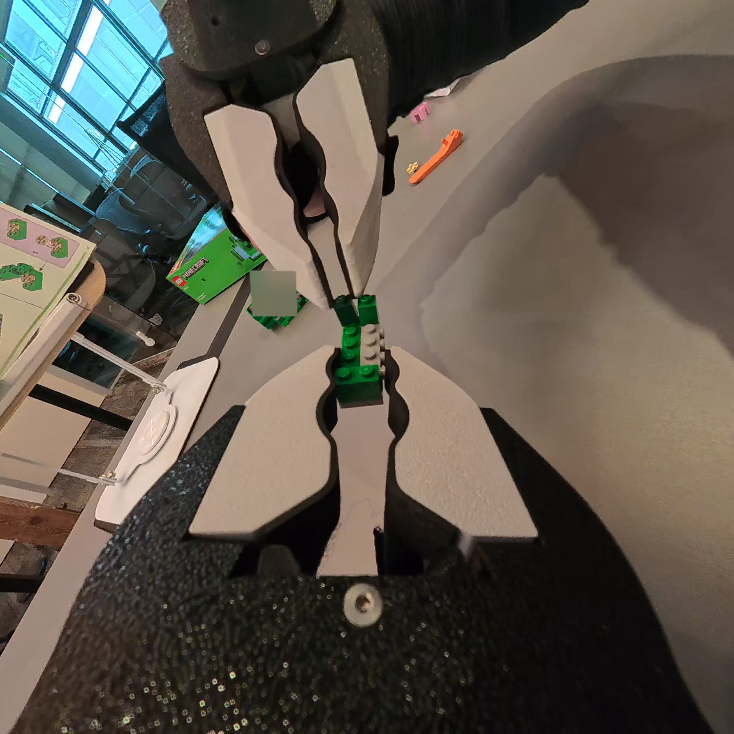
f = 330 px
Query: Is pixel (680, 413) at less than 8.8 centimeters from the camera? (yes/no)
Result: No.
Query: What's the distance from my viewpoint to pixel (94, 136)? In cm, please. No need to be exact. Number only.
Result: 434
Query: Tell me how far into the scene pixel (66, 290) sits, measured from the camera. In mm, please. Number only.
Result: 377
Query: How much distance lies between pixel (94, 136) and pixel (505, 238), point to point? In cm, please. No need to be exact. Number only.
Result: 623
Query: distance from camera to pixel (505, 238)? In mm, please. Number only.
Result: 270
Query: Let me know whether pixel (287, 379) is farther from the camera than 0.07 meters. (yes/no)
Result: Yes.
